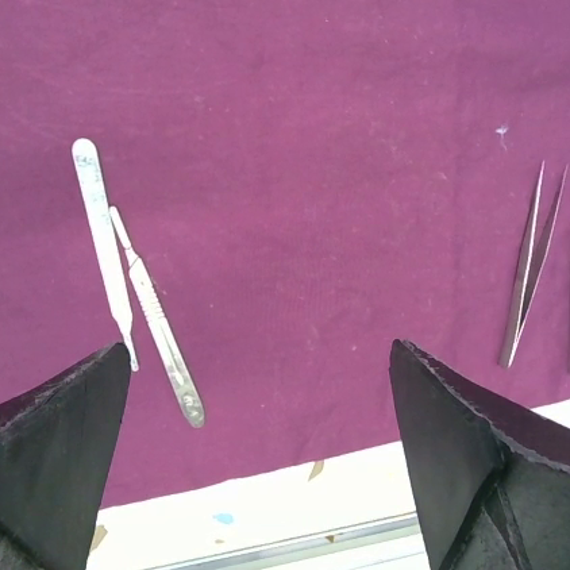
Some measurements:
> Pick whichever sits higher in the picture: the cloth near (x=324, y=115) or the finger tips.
the cloth near (x=324, y=115)
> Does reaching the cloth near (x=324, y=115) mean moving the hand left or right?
right
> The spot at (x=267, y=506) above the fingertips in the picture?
no
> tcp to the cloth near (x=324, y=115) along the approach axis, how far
around 15.8cm
